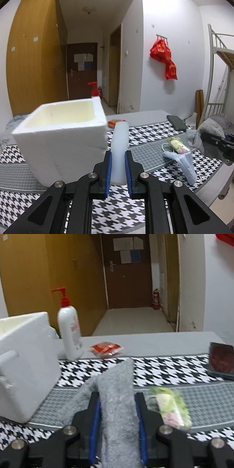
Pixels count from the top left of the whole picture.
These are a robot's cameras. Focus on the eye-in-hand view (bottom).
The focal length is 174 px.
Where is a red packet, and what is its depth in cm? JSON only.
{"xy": [106, 348], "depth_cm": 46.5}
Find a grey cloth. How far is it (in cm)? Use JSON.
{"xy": [121, 423], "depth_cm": 9.0}
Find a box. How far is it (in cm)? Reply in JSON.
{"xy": [9, 366], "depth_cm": 23.8}
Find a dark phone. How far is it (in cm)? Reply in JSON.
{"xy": [223, 360], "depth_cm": 37.7}
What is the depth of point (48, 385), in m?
0.35
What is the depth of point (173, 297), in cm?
264.4
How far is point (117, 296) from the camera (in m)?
3.83
